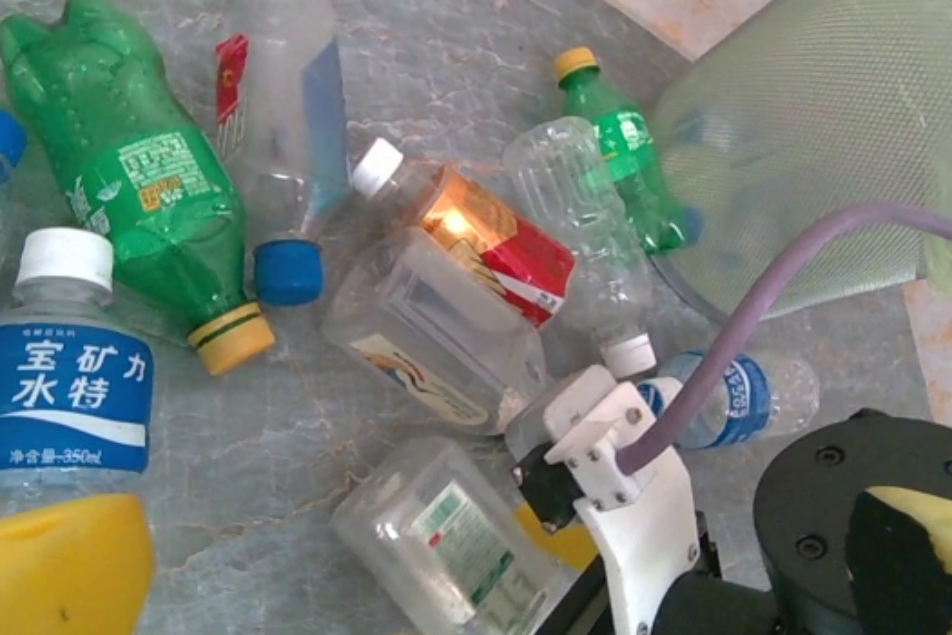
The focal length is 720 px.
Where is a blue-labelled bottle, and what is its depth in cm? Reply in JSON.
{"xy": [48, 387], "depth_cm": 22.4}
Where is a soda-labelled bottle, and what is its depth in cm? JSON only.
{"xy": [140, 175], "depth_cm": 27.1}
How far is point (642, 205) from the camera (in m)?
0.479
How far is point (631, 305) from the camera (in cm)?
43.6
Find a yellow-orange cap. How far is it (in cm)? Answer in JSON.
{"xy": [233, 338], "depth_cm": 28.6}
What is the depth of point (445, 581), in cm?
28.5
